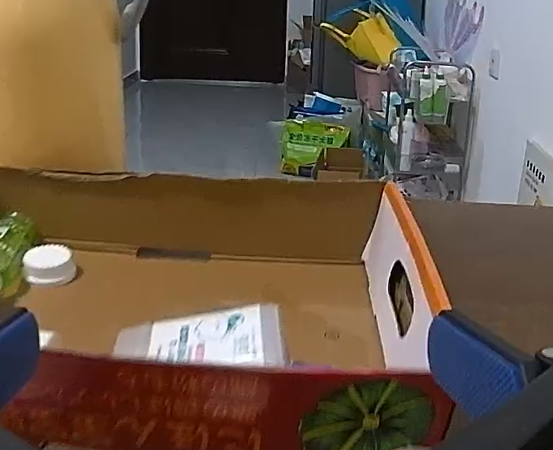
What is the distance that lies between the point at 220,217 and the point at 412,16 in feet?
7.782

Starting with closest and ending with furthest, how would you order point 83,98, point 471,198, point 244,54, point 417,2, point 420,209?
point 83,98, point 420,209, point 471,198, point 417,2, point 244,54

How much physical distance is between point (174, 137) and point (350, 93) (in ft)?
3.572

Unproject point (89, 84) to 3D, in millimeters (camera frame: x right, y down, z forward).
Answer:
(-155, -116, 476)

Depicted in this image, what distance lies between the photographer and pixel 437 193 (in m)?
2.109

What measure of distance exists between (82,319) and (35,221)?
12.2 cm

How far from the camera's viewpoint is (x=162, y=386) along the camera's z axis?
9.64 inches

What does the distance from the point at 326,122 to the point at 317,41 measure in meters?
0.477

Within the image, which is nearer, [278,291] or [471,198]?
[278,291]

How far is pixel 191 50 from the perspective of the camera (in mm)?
4576

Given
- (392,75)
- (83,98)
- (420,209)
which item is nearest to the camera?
(83,98)

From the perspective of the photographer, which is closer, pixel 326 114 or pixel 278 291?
pixel 278 291

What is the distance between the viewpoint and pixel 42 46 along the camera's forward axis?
44.4 centimetres

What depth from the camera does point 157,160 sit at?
3095mm

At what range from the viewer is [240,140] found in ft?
11.292

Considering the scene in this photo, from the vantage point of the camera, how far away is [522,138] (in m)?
1.517

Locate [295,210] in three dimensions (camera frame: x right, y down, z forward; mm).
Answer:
(14, -11, 455)

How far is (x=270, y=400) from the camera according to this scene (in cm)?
24.7

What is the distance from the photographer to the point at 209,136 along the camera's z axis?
3.469 m

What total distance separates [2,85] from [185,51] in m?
4.337

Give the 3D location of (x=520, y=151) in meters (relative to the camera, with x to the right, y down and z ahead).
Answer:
(0.661, -0.187, 1.530)

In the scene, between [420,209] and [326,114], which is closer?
[420,209]

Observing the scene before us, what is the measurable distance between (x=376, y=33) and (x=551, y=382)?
2.606 m
